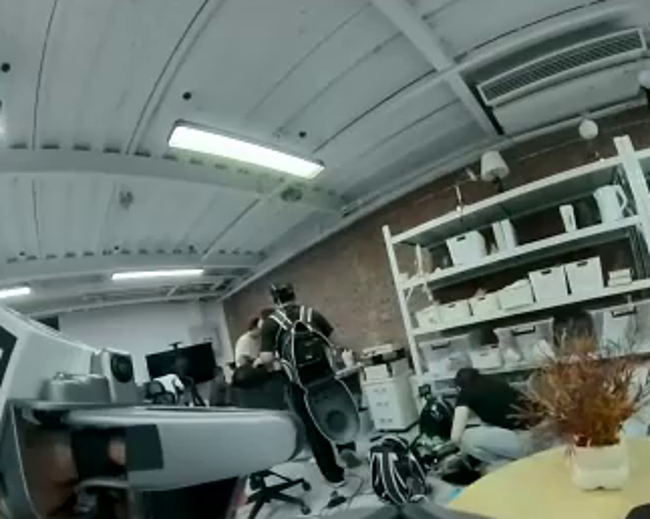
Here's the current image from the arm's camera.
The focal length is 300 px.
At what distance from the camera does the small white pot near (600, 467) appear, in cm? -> about 25.0 cm
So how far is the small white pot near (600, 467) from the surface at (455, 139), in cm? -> about 333.7 cm
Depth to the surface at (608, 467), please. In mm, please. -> about 242 mm
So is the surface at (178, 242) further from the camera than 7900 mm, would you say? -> nope
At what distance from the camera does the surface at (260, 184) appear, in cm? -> about 319.5 cm
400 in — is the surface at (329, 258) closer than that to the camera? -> yep
